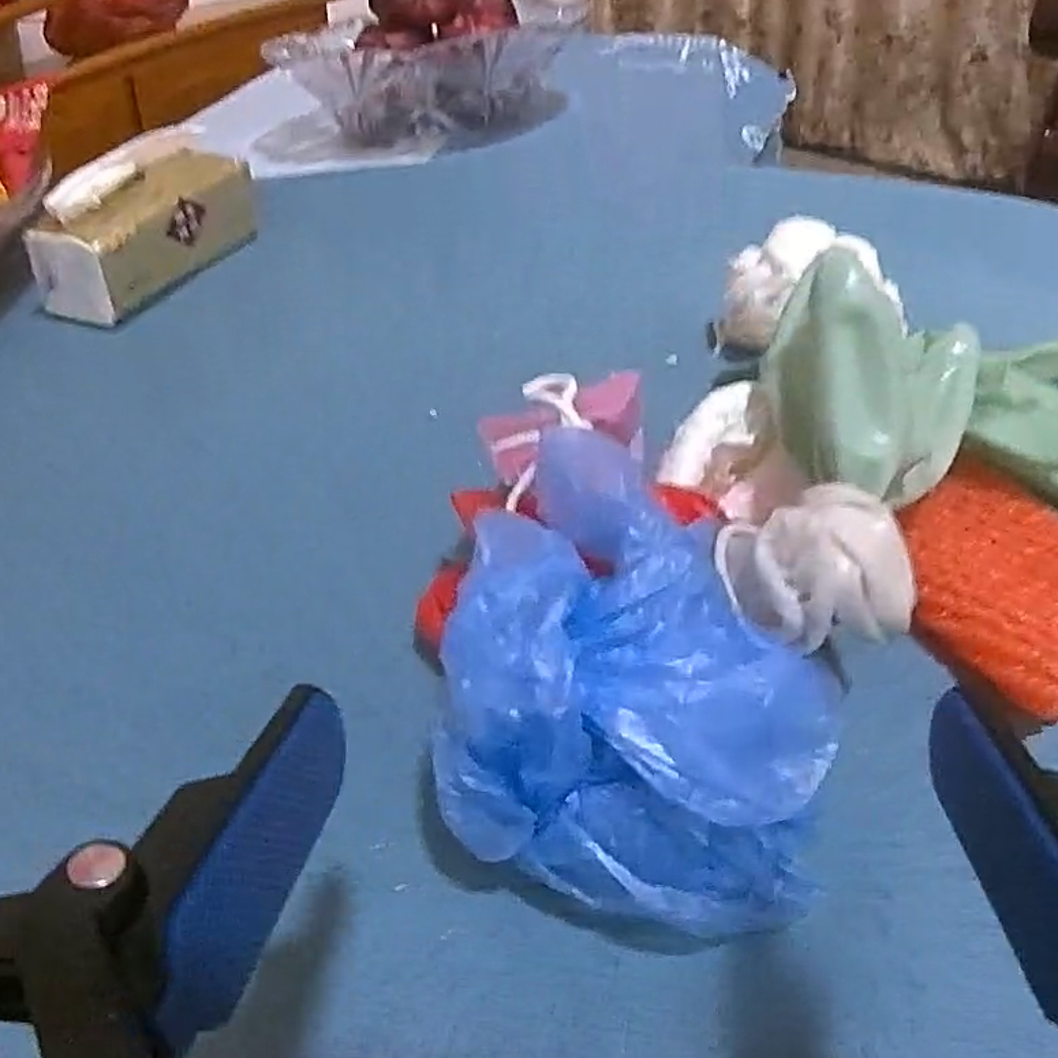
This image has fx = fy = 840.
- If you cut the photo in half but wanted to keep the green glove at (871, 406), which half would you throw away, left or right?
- Left
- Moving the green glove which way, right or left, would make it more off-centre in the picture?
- Right
